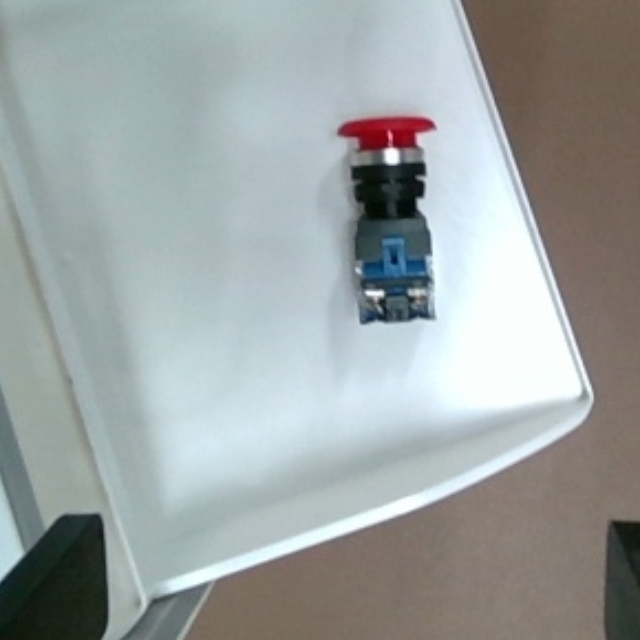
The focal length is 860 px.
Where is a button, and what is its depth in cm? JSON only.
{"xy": [387, 217], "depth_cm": 32.8}
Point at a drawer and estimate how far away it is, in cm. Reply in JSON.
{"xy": [193, 29], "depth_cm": 35.7}
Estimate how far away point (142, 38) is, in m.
0.357
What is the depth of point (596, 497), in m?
0.493
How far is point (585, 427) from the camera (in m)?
0.495
